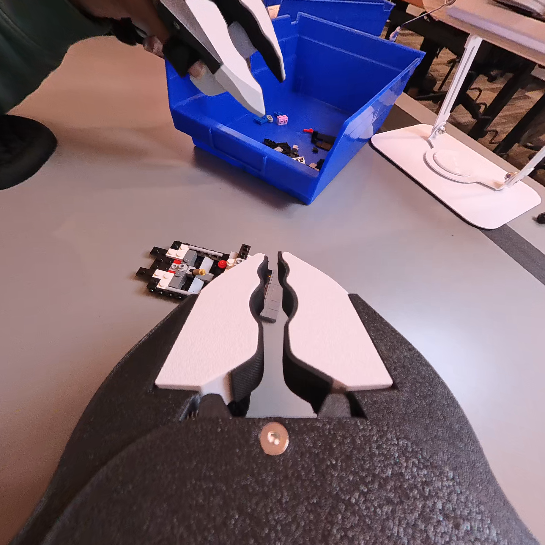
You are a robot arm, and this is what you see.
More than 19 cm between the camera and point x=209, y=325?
no

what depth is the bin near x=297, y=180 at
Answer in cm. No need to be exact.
25 cm

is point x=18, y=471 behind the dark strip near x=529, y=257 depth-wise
no

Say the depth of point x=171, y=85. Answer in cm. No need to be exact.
26 cm

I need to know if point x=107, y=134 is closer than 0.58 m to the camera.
yes

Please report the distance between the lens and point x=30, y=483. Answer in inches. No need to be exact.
5 in

